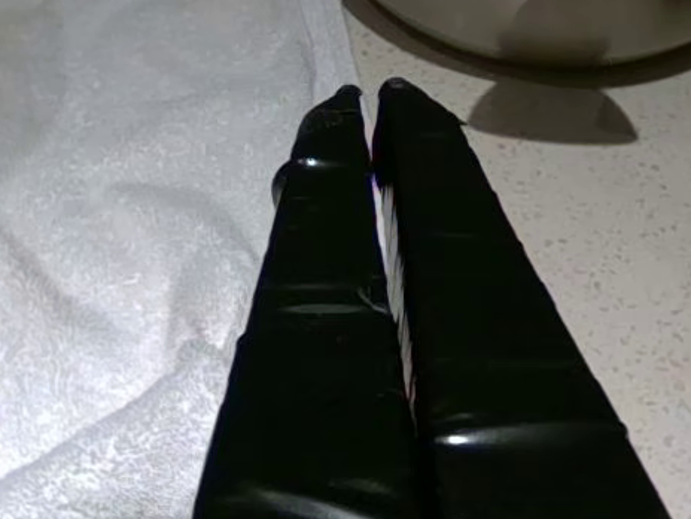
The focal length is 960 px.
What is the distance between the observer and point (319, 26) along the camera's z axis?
0.48 m

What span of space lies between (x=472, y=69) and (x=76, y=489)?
28.4 centimetres

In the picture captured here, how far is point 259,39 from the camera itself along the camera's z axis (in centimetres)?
47.2

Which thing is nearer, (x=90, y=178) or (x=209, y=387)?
(x=209, y=387)

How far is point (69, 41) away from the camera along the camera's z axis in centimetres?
46.7

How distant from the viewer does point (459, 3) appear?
440mm

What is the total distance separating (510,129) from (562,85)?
43 mm

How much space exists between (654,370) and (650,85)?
164 millimetres

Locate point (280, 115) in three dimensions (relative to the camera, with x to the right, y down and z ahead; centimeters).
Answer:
(-3.0, -6.6, 43.3)

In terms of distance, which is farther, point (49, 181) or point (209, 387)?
point (49, 181)

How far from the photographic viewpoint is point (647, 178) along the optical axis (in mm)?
438

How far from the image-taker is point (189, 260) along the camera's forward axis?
1.247ft

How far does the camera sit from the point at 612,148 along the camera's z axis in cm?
44.8

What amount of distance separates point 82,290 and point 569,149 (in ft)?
0.75

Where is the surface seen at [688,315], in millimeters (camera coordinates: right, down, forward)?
(137, 21, 395)

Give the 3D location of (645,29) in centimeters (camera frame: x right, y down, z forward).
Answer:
(13.6, -10.5, 43.4)

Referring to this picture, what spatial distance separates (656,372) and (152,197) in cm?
21.3

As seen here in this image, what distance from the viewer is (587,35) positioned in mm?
435

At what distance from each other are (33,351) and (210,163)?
11.2 cm

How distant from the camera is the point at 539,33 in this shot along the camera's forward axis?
43.9 cm
